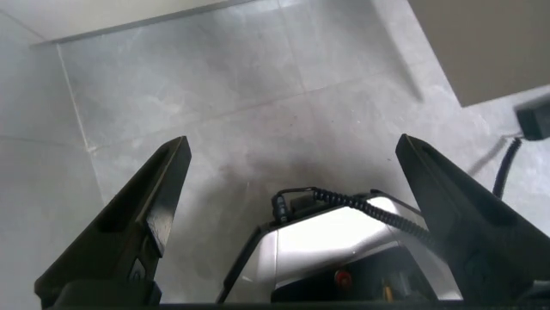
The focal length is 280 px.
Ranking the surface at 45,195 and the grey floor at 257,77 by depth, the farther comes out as the grey floor at 257,77.
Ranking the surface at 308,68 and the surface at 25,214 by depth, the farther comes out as the surface at 308,68.
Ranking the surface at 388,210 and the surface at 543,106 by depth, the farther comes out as the surface at 543,106.
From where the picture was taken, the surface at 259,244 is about 17.6 inches away.
